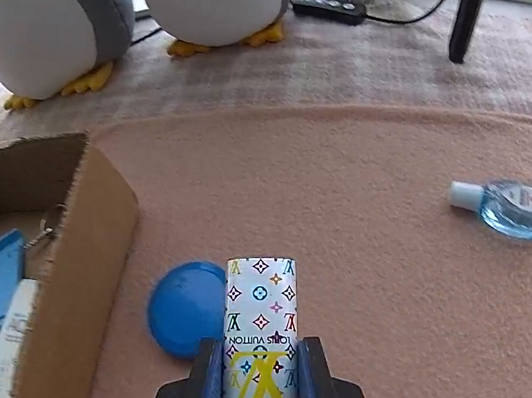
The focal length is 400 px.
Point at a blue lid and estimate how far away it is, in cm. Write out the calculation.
Location: (185, 306)
Edge pixels: (183, 358), (188, 262)
Apparent size = sqrt((188 - 183)^2 + (358 - 262)^2) = 96 px
Physical size: about 4.9 cm
Distance from the camera = focal length * physical size / apparent size = 400 * 4.9 / 96 = 20.4 cm
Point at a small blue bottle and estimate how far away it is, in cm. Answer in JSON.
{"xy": [511, 207], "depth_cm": 17.4}
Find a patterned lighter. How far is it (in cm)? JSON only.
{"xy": [258, 389], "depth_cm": 10.9}
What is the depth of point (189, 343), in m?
0.19
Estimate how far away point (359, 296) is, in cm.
19.0
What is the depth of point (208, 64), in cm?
31.3
